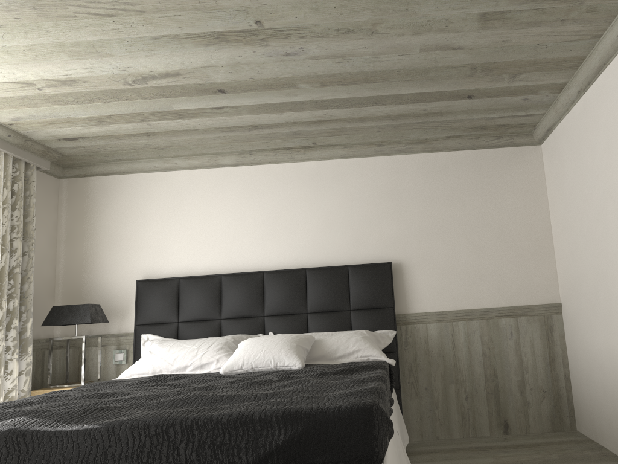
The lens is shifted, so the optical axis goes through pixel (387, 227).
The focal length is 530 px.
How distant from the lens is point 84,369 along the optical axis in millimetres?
4475

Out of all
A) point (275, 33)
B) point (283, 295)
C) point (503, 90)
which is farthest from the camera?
point (283, 295)

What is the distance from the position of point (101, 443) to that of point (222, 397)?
0.56 m

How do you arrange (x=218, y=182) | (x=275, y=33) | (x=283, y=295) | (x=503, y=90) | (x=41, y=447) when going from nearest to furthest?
(x=41, y=447) → (x=275, y=33) → (x=503, y=90) → (x=283, y=295) → (x=218, y=182)

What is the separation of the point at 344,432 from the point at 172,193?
3.89 meters

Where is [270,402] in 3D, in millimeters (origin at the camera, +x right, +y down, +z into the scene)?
(-499, 740, 2238)

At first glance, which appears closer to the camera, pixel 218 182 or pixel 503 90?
pixel 503 90

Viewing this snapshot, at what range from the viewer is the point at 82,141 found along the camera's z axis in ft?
14.9

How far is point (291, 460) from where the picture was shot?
6.58 ft

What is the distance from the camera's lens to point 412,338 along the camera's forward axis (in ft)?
16.2

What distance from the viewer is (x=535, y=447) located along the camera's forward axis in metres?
4.26

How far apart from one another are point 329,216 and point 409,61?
2.01 m

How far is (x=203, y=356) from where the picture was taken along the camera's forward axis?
14.0 feet

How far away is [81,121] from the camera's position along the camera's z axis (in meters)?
4.13

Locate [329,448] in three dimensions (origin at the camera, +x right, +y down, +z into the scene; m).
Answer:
(-0.23, 0.84, 2.01)

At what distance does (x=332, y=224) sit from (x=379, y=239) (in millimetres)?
487

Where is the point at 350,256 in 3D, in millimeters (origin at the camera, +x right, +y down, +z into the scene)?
(-363, 273, 5066)

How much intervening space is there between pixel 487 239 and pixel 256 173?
2362 mm

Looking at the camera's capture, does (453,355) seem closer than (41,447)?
No

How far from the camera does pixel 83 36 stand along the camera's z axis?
9.77ft

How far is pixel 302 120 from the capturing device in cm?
443

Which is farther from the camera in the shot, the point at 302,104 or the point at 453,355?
the point at 453,355

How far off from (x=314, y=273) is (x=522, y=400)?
2.24 meters
